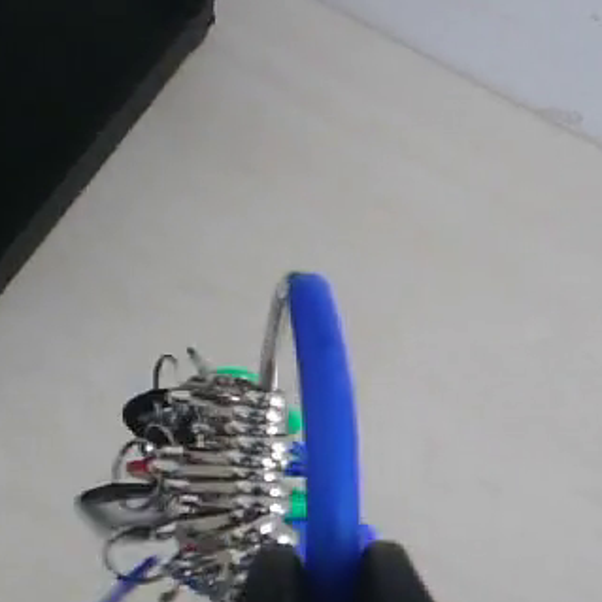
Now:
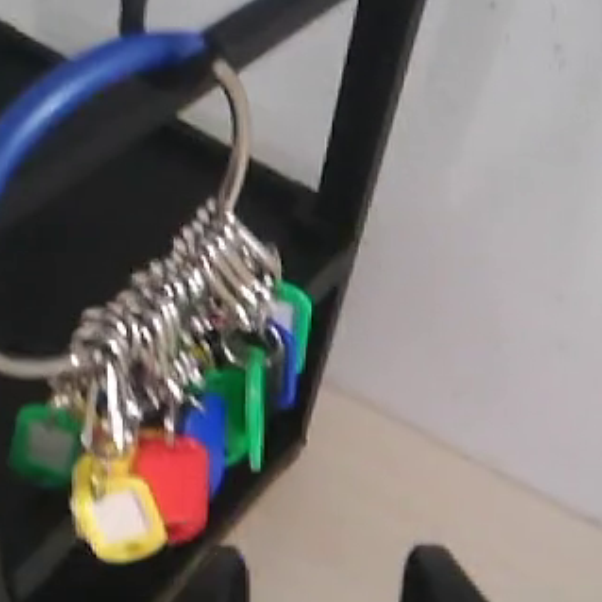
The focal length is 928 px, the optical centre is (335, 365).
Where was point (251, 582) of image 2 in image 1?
on the gripper
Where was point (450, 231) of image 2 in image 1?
out of view
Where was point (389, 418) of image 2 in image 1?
[309, 1]
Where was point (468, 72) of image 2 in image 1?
out of view
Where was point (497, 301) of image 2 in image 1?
out of view
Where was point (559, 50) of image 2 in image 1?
out of view
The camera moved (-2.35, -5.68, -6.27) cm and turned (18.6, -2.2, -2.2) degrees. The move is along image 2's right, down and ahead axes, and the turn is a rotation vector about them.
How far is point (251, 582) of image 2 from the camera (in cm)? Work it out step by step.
Same point in image 1: it moves with the camera, so can't triangulate
Depth ~ 10.4 cm
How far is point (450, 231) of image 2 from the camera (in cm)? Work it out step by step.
Same point in image 1: out of view, so can't triangulate
Depth ~ 45.0 cm
